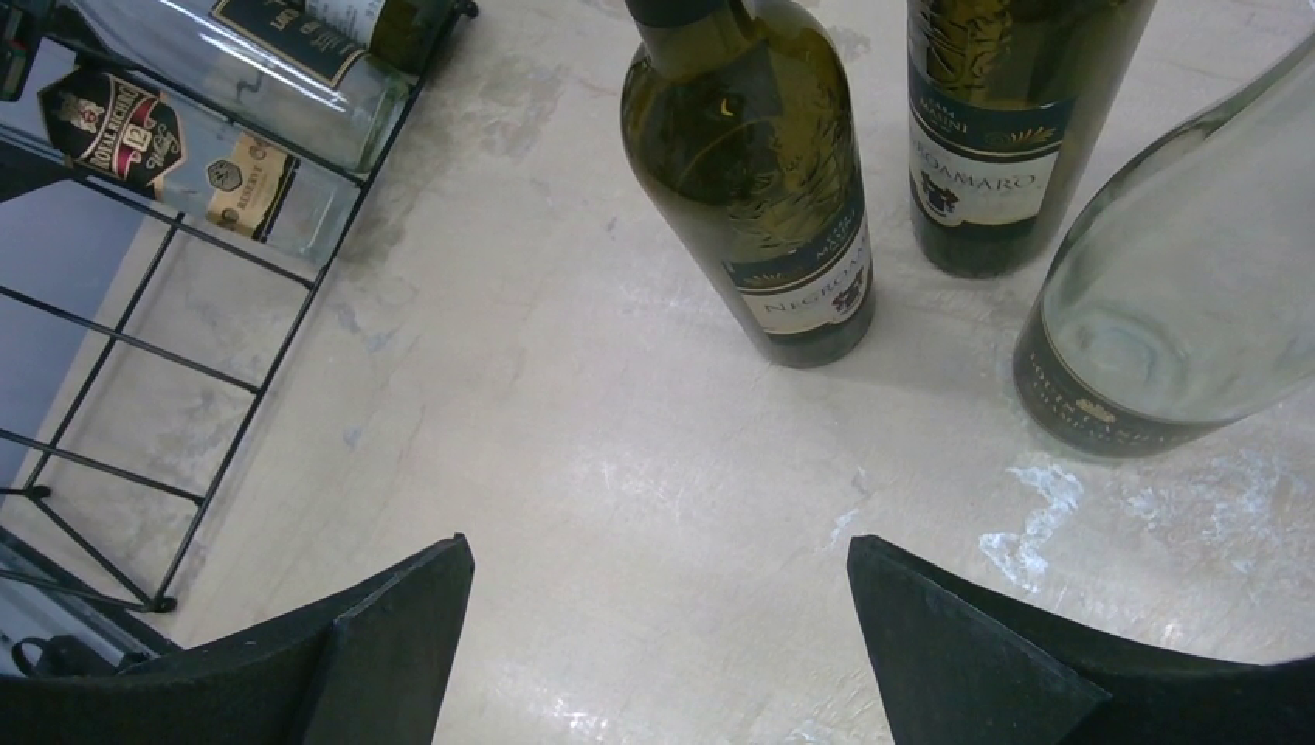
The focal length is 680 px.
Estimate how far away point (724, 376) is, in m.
0.39
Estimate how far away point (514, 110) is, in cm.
49.7
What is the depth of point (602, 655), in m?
0.37
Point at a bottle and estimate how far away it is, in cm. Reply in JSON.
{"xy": [737, 115], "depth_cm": 18.6}
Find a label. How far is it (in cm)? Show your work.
Position in the image: (253, 174)
Edge pixels: (226, 227), (264, 142)
Size in the image = √((264 - 226)² + (227 - 142)²) = 93 px
True size ≈ 6.3 cm
Distance from the camera = focal length × true size / size in the image = 680 × 6.3 / 93 = 46.1 cm
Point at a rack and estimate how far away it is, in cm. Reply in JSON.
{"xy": [70, 585], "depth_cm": 52.4}
